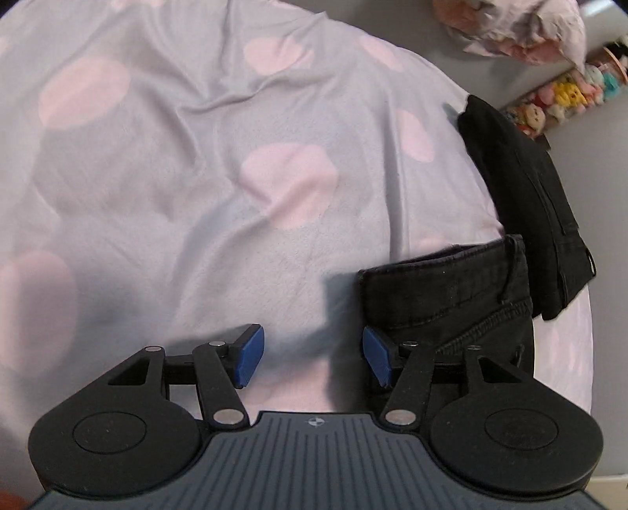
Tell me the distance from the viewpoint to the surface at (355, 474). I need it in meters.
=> 0.04 m
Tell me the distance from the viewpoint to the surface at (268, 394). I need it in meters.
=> 0.15 m
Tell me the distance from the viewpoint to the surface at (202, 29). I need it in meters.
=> 0.20 m
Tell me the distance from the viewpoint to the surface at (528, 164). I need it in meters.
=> 0.30 m
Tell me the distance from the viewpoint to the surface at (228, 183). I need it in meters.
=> 0.17 m
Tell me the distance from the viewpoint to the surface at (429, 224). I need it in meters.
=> 0.26 m
